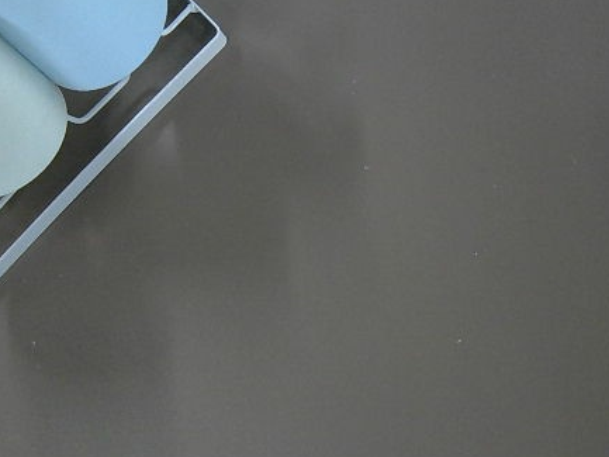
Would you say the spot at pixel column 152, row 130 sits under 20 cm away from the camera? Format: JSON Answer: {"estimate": false}
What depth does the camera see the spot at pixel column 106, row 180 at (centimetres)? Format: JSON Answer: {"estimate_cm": 40.3}
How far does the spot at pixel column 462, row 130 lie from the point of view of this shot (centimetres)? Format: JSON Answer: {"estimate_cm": 36.6}
